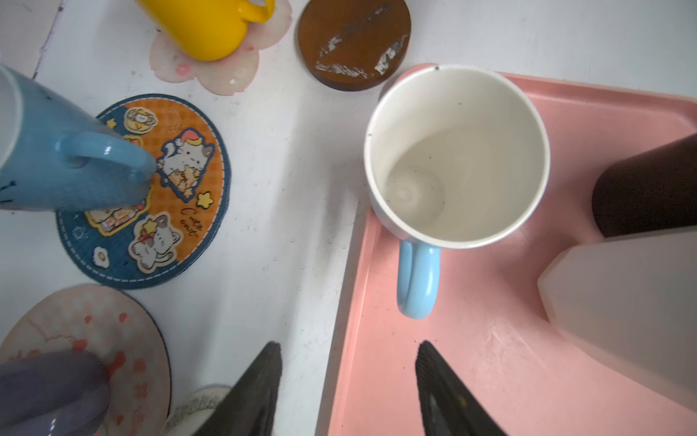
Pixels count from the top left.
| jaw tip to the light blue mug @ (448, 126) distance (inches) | 5.2 |
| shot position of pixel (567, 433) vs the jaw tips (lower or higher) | lower |
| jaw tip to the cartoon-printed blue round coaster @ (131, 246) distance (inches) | 9.6 |
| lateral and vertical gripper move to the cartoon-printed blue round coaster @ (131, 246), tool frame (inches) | 8.0 to the left; 1.6 down |
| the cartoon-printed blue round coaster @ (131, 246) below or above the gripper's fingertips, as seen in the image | above |
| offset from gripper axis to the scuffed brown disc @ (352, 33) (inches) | 0.2 to the right; 4.9 up |
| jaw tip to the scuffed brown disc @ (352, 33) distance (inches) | 9.9 |
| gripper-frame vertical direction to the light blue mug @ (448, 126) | up |
